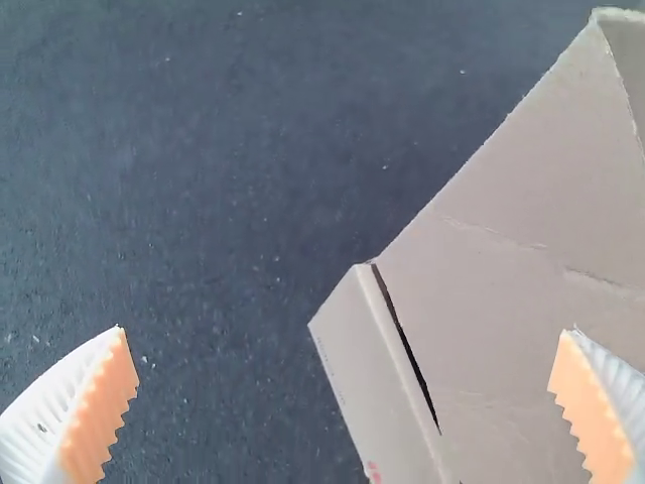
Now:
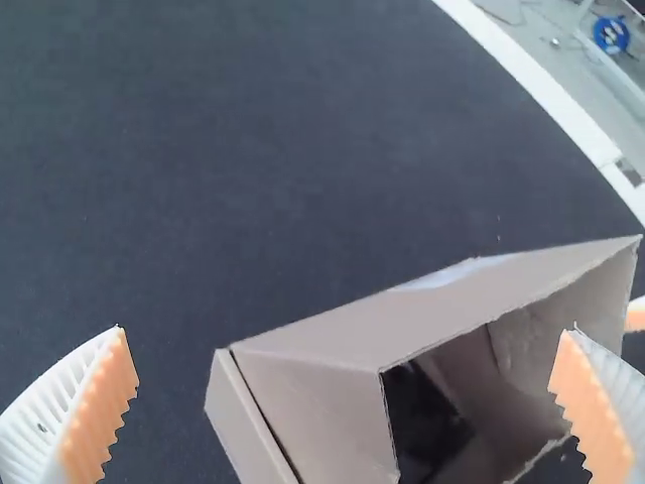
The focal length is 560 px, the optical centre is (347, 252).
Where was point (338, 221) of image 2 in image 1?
[487, 113]
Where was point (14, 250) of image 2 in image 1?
[80, 118]
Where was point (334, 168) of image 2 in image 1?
[482, 53]
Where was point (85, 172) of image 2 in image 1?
[181, 28]
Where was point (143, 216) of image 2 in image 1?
[254, 82]
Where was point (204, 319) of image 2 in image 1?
[324, 215]
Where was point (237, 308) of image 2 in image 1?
[366, 205]
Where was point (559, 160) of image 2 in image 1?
out of view
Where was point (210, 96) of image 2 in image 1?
out of view
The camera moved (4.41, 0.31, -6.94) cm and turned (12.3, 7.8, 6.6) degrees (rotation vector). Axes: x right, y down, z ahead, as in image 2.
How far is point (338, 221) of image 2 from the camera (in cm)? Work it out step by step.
Same point in image 1: (487, 113)
Lens distortion: too large to triangulate
Depth: about 44.0 cm
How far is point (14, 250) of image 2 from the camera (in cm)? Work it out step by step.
Same point in image 1: (80, 118)
Lens distortion: too large to triangulate
Depth: about 32.8 cm
